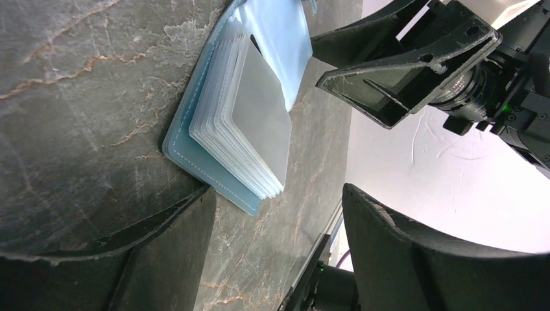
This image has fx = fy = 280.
From where this photo was taken, how far away is the spot at pixel (411, 89)?
Answer: 22.9 cm
What's the depth to the spot at pixel (183, 22)?
Answer: 11.8 cm
Of the spot at pixel (167, 205) and the spot at pixel (534, 40), which lies nearer to the camera?
Answer: the spot at pixel (167, 205)
